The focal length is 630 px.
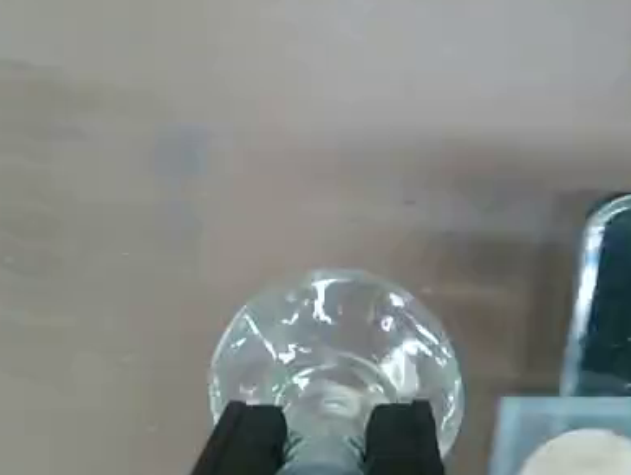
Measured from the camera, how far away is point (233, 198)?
0.42 metres

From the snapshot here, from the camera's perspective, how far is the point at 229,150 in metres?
0.41

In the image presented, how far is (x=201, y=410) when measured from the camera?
0.46 metres

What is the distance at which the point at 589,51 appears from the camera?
1.130 feet

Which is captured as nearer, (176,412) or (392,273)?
(392,273)

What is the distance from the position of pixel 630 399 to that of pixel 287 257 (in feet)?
0.76

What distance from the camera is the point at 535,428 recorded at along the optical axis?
372 millimetres

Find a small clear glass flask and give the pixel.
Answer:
(336, 359)

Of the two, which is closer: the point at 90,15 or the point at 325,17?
the point at 325,17

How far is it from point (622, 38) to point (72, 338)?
1.376ft

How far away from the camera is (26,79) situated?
0.44m

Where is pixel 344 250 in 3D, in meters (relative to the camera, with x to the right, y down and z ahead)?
(0.020, 0.008, 0.408)

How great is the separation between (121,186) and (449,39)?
9.35 inches

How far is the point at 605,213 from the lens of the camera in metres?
0.35

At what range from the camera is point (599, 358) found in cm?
37.9

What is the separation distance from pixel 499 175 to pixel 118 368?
30.4 cm

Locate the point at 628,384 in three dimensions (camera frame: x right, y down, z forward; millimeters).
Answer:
(195, 92, 378)
